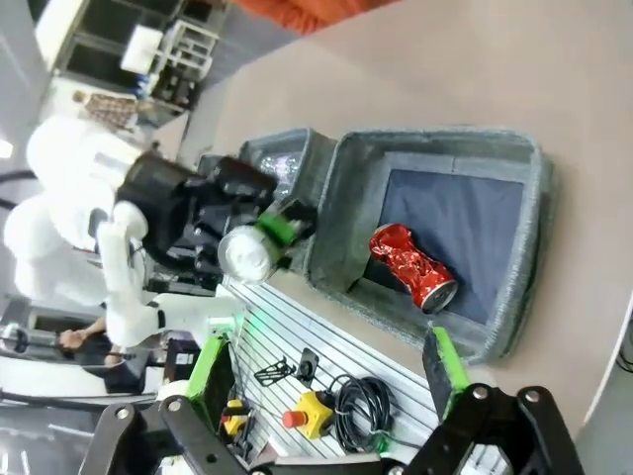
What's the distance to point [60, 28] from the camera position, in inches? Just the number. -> 132.3
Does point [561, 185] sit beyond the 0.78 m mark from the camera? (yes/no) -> no
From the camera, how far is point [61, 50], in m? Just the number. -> 3.625
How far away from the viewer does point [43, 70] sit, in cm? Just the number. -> 350.6
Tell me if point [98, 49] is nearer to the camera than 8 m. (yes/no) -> yes
